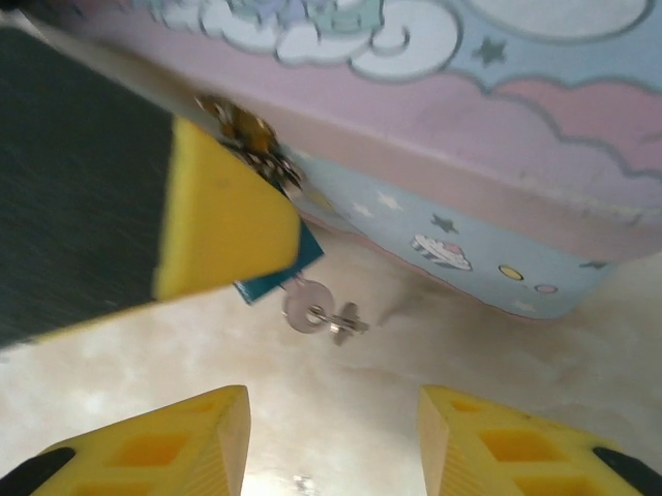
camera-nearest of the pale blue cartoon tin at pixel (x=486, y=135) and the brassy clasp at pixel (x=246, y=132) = pale blue cartoon tin
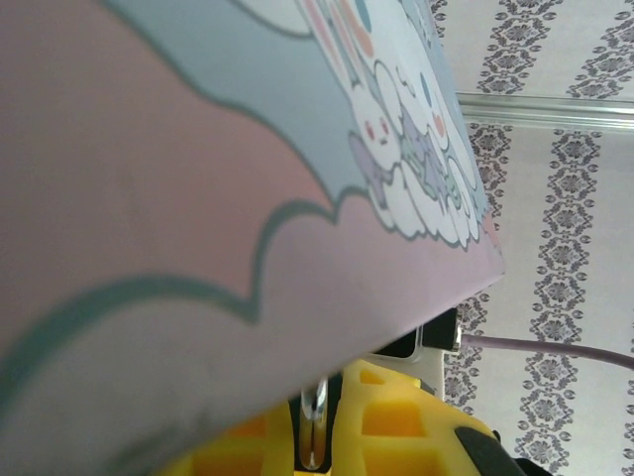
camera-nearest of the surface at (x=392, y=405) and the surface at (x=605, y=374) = surface at (x=392, y=405)
